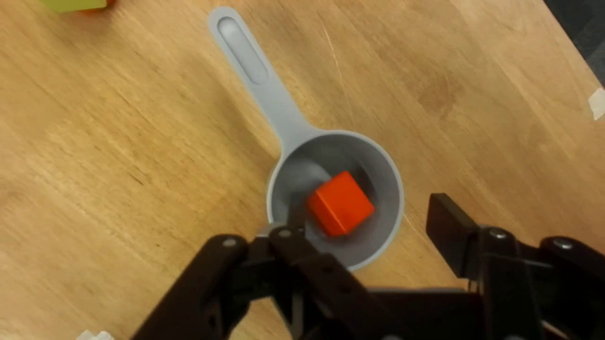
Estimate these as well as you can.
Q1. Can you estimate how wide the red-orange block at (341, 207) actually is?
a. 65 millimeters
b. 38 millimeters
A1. b

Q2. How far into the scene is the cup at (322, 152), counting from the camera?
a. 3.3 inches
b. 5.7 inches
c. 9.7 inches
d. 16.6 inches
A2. c

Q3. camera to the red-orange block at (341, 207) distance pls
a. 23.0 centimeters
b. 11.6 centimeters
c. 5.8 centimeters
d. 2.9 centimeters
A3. a

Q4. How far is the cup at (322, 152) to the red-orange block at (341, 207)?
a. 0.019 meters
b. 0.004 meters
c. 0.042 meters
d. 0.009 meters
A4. c

